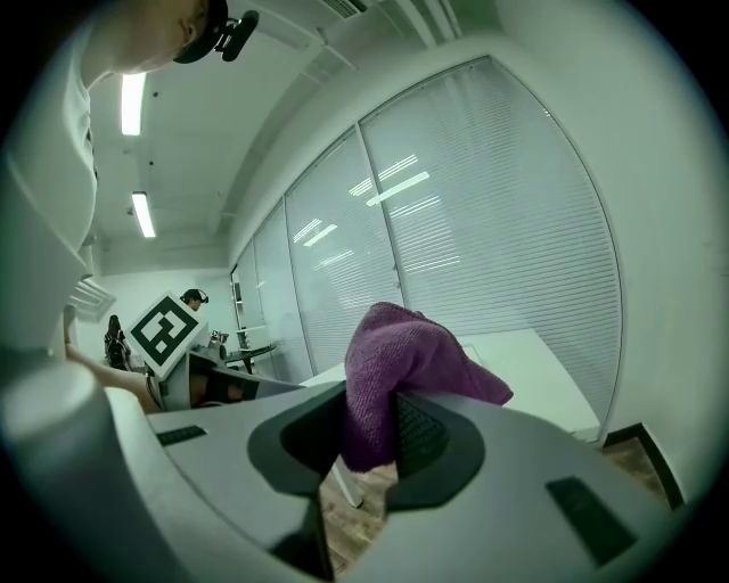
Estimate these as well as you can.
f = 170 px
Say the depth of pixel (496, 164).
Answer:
57.9 centimetres
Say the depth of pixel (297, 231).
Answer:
158.1 centimetres
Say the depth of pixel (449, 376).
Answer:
9.8 centimetres
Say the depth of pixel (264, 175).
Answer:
205.1 centimetres
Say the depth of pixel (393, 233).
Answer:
96.8 centimetres
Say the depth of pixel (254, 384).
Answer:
12.5 centimetres
